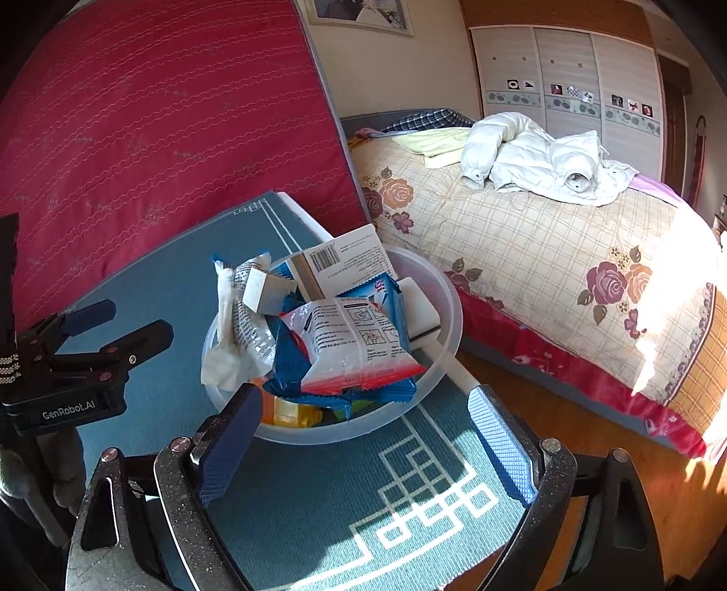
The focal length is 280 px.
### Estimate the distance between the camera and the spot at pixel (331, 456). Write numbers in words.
Seventeen centimetres

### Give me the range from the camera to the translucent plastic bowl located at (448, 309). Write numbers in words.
Twenty-two centimetres

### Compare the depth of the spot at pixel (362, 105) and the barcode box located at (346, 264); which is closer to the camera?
The barcode box located at (346, 264)

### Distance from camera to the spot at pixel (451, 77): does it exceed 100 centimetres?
Yep

